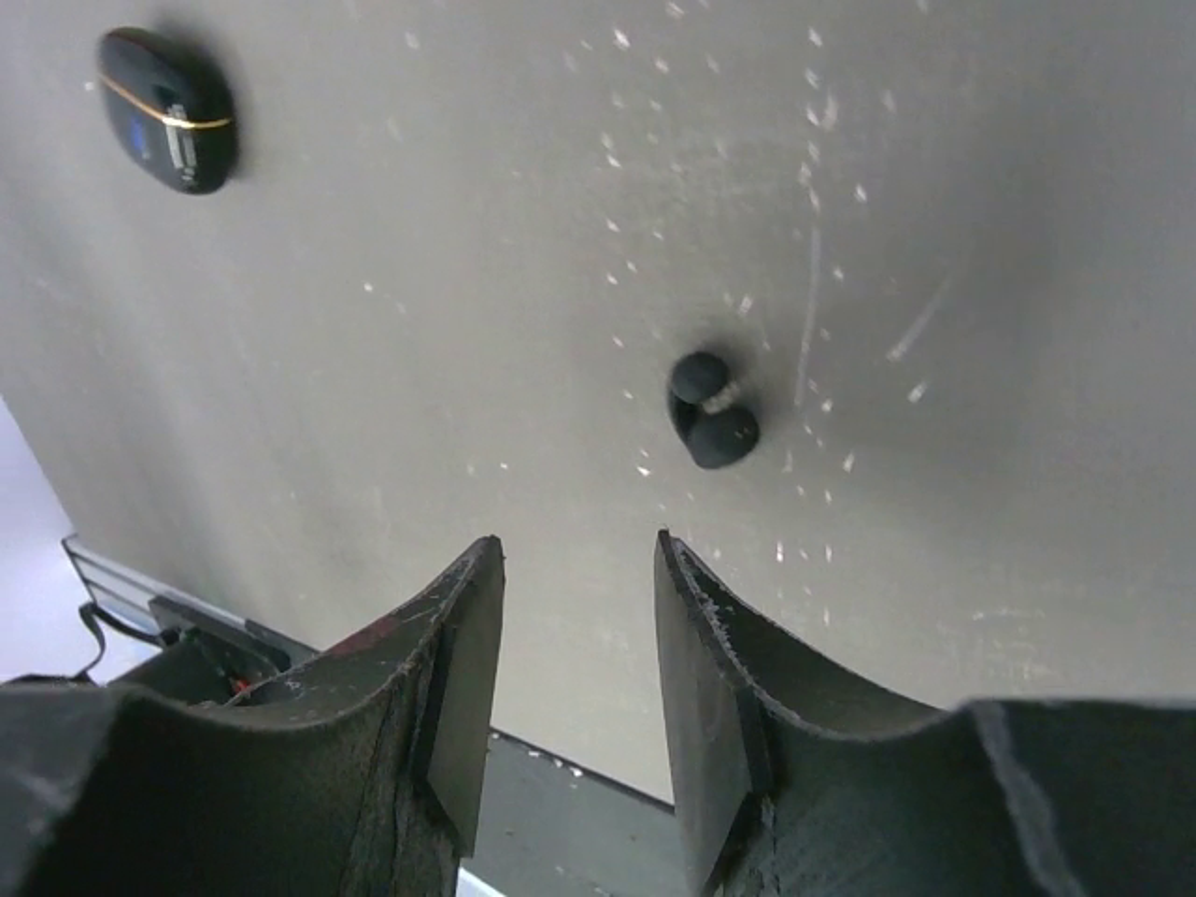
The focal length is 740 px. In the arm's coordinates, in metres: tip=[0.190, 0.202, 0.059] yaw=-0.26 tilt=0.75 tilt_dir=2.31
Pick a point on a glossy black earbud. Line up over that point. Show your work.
Glossy black earbud: at (720, 438)
Spot straight below the gripper: (704, 461)
Error right in the picture: about 0.008 m
Error up in the picture: about 0.013 m
Picture right, in the arm's axes = (cos(yaw), sin(yaw)) = (cos(-0.26), sin(-0.26)) = (0.966, -0.257)
Picture up, in the arm's axes = (-sin(yaw), cos(yaw)) = (0.257, 0.966)
Move = error right * picture right + error up * picture up = 0.008 * (0.966, -0.257) + 0.013 * (0.257, 0.966) = (0.011, 0.011) m
New position = tip + move = (0.190, 0.202) + (0.011, 0.011) = (0.201, 0.213) m
Distance to move = sqrt(0.011^2 + 0.011^2) = 0.016 m
Lined up to begin with (within 0.02 m)? 0.016 < 0.02, so yes
